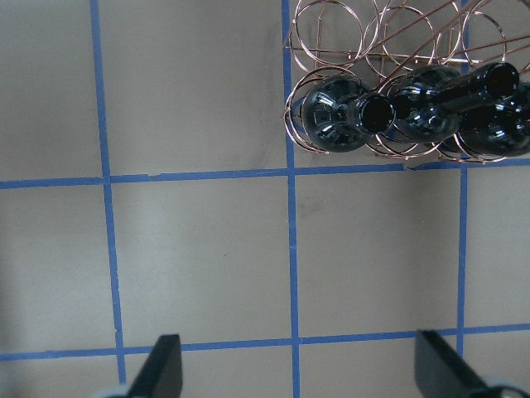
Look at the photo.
[request] How far off are the gripper fingertips from the basket near (x=331, y=34)? I need it in cm. Tell me briefly.
[reply] The Euclidean distance from the gripper fingertips to the basket near (x=331, y=34) is 43.7 cm.
